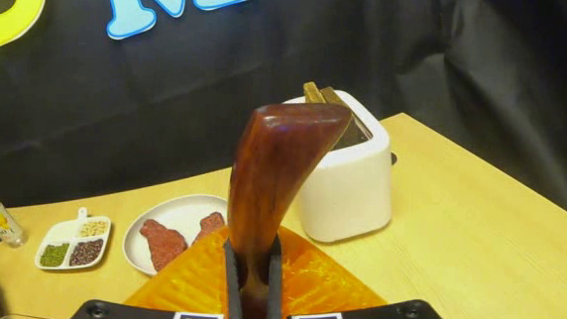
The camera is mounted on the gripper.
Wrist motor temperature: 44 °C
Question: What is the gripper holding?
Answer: A glossy reddish-brown handle-like object

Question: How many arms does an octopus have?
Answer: An octopus has eight arms.

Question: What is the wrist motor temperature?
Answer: The wrist motor temperature is 44 °C.

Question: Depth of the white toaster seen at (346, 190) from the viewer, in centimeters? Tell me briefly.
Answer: Maybe 37.2 cm.

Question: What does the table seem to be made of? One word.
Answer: Wood

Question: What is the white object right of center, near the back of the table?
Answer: It is a white toaster with slices sticking out of the top.

